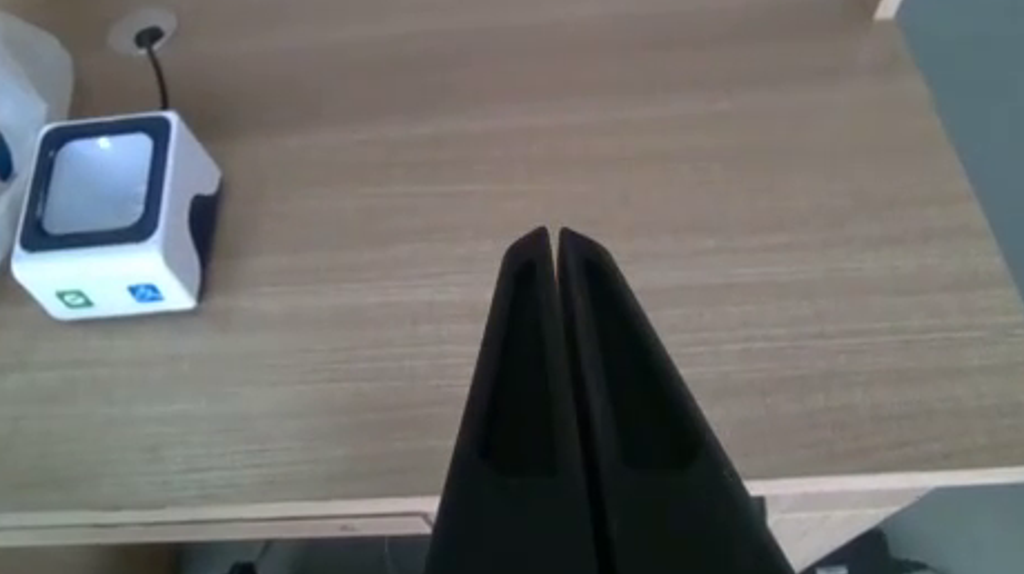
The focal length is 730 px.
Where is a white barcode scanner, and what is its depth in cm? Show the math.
Location: (123, 190)
Edge pixels: (116, 119), (116, 314)
Apparent size = 314 - 119 = 195 px
True size ≈ 12.2 cm
Distance from the camera = focal length * true size / apparent size = 730 * 12.2 / 195 = 45.7 cm
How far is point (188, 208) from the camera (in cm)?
45.6
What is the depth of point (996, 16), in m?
1.48
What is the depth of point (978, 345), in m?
0.40
